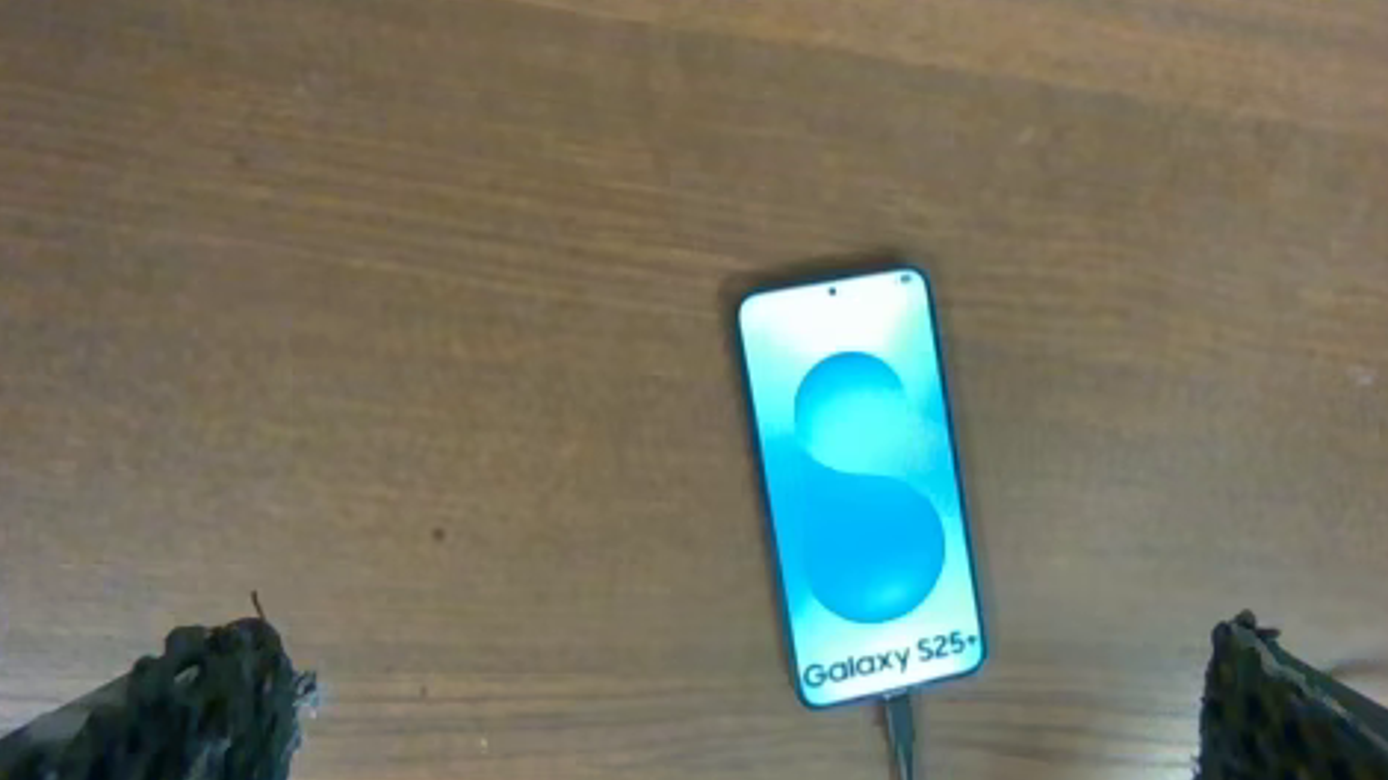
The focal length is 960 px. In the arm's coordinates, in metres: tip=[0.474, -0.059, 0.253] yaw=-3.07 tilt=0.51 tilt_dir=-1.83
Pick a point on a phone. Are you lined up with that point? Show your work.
Phone: at (840, 353)
Going straight down, the gripper lands at: (635, 450)
Gap right in the image ≈ 0.075 m
Gap up in the image ≈ 0.037 m
Image right, in the arm's axes = (cos(yaw), sin(yaw)) = (cos(-3.07), sin(-3.07)) = (-0.997, -0.072)
Image up, in the arm's axes = (-sin(yaw), cos(yaw)) = (0.072, -0.997)
Move = gap right × image right + gap up × image up = 0.075 × (-0.997, -0.072) + 0.037 × (0.072, -0.997) = (-0.072, -0.042) m
Target = tip + move = (0.474, -0.059) + (-0.072, -0.042) = (0.402, -0.101) m
Length of the move = √((-0.072)² + (-0.042)²) = 0.083 m
Lined up (within 0.02 m)? 0.083 ≥ 0.02, so no
